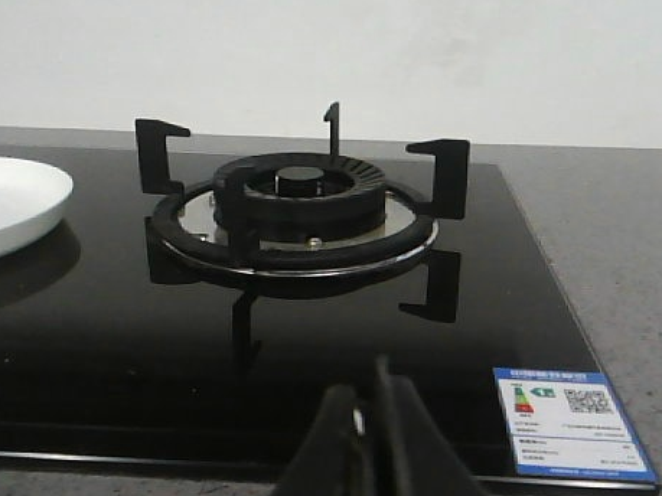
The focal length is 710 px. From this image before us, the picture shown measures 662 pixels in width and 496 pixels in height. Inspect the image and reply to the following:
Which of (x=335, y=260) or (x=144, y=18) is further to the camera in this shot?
(x=144, y=18)

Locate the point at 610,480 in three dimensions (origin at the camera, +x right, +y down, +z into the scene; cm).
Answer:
(9.2, 7.7, 23.3)

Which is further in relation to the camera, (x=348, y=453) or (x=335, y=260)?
(x=335, y=260)

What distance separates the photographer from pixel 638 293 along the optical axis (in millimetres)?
385

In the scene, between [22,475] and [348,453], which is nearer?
[348,453]

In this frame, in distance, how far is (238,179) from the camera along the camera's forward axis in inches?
14.22

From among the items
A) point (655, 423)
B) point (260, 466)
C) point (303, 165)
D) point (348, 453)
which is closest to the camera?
point (348, 453)

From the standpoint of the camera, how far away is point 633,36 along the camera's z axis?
668 mm

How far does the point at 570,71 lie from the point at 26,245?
0.52 meters

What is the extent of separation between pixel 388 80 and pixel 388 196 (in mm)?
243

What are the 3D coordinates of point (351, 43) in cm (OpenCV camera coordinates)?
(2.0, -19.7, 68.5)

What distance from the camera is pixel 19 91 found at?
28.44 inches

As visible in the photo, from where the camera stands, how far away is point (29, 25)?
0.69 meters

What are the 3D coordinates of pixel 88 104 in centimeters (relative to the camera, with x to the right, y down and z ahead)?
(-24.2, -14.4, 72.3)

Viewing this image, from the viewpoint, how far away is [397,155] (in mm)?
665

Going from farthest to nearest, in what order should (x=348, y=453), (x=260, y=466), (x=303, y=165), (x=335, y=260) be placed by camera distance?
(x=303, y=165) → (x=335, y=260) → (x=260, y=466) → (x=348, y=453)

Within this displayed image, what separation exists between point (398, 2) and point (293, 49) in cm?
11.0

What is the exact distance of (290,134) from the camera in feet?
2.37

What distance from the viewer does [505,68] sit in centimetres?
68.6

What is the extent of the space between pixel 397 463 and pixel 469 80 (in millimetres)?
653

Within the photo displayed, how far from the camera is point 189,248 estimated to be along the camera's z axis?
1.305 feet

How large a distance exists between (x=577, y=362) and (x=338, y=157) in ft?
0.81

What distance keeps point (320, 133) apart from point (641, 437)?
50.9cm
